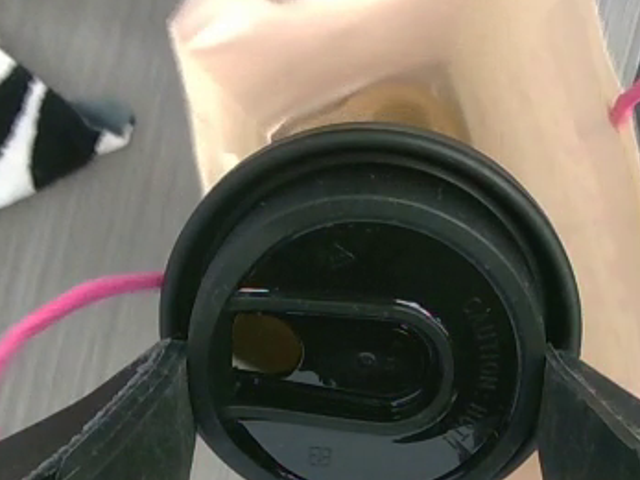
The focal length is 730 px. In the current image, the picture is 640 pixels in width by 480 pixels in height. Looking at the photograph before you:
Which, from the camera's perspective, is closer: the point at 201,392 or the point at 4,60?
the point at 201,392

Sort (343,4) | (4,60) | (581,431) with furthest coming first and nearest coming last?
(4,60)
(343,4)
(581,431)

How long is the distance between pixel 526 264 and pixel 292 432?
5.7 centimetres

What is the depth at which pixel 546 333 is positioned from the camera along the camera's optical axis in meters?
0.141

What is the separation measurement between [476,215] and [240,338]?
0.051 meters

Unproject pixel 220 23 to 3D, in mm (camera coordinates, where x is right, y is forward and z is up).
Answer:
(-28, 212, 62)

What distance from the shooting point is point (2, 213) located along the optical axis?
0.465 meters

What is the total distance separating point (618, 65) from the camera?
0.445 m

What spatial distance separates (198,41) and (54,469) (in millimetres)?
153

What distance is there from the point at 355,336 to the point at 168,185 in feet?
1.112

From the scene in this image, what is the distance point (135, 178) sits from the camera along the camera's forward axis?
0.460 m

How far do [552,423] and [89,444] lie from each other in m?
0.075

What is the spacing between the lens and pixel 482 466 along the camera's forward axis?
0.459 feet

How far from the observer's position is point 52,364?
463mm

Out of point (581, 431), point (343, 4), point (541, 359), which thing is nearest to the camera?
point (581, 431)

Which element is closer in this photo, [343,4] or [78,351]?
[343,4]

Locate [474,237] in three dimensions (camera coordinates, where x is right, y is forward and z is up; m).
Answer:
(0.028, 0.128, 0.000)

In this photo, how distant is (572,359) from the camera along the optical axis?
126mm

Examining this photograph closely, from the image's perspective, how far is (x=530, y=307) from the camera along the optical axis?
0.426 ft

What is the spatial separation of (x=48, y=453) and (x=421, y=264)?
7.1 cm

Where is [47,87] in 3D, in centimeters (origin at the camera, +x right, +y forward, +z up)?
(-15.6, 43.5, 8.7)

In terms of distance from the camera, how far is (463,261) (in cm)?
13.1

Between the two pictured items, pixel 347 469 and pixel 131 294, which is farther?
pixel 131 294
